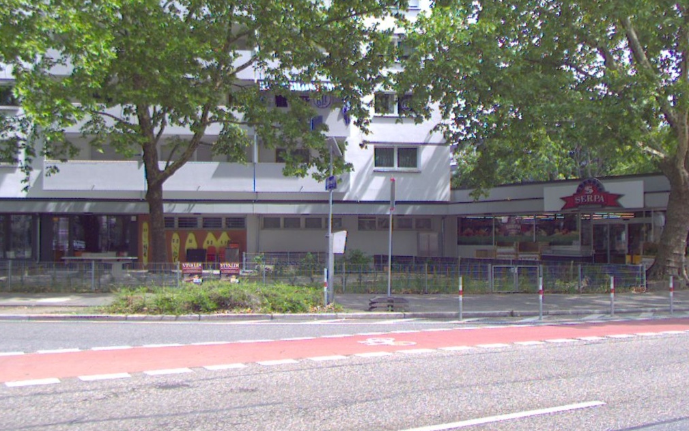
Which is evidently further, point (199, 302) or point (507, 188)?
point (507, 188)

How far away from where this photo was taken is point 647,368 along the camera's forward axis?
7708mm

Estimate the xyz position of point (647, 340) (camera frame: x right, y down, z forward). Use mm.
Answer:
(4413, 1758, 10052)

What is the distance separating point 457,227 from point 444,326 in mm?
24364

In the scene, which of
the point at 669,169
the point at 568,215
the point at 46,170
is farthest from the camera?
the point at 568,215

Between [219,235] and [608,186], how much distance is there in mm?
18159

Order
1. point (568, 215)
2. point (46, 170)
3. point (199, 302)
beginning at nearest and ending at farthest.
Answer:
1. point (199, 302)
2. point (46, 170)
3. point (568, 215)

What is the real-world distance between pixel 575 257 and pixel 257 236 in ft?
52.5

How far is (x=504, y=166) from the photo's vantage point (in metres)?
68.4

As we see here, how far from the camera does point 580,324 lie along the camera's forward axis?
40.1 feet

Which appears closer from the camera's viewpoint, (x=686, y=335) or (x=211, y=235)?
(x=686, y=335)

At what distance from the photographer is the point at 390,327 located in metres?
11.4

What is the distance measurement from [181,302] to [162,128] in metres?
21.2

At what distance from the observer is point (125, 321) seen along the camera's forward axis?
12201mm

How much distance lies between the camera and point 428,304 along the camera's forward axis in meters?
15.5

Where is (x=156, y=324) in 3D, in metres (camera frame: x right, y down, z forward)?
(-3.28, 1.83, 11.49)

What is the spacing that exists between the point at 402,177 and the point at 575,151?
50.2 m

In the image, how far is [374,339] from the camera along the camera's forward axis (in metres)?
9.74

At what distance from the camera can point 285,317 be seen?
519 inches

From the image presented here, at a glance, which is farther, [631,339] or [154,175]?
[154,175]

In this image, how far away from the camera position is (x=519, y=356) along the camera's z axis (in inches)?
337

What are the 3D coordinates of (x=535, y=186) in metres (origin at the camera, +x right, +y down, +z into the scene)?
(8.95, -1.31, 32.21)

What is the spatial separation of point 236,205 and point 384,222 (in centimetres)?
802
